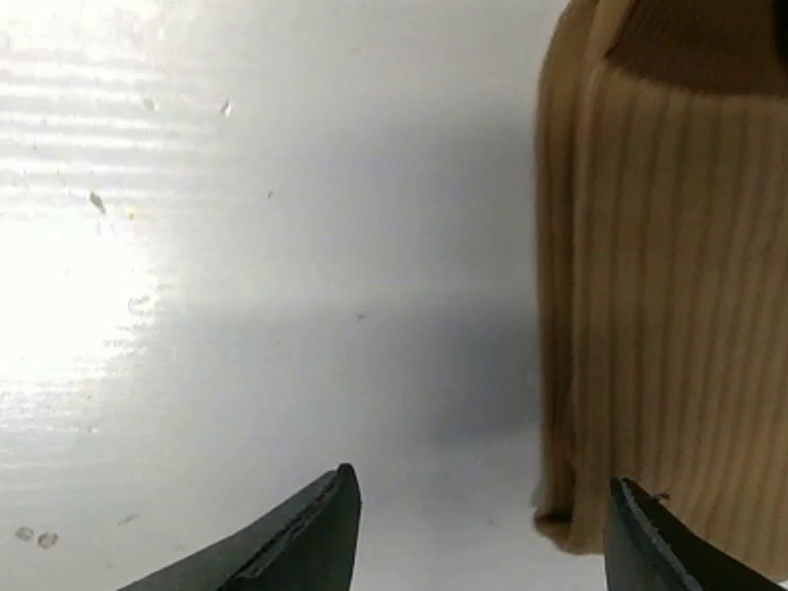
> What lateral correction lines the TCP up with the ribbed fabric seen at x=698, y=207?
4.9 cm to the right
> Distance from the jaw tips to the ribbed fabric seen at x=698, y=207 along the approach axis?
6.9 cm
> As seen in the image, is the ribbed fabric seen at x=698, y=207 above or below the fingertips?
above
